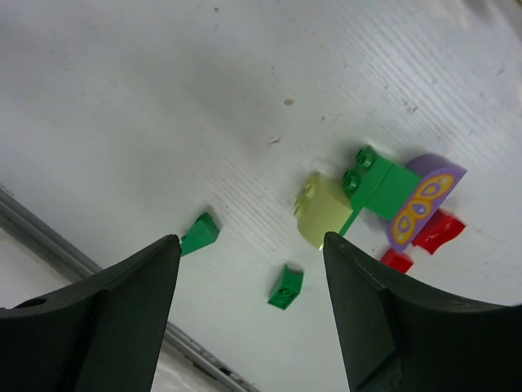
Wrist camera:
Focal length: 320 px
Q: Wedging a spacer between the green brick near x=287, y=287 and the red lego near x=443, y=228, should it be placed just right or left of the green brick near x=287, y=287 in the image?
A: Right
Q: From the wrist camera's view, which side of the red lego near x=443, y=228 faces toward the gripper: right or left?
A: Left
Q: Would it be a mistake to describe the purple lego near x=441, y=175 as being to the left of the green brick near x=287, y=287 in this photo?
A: Yes
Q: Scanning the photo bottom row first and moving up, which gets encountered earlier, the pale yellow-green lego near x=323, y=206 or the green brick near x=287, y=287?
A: The green brick
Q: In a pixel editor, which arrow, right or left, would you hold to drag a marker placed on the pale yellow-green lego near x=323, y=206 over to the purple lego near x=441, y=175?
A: Right
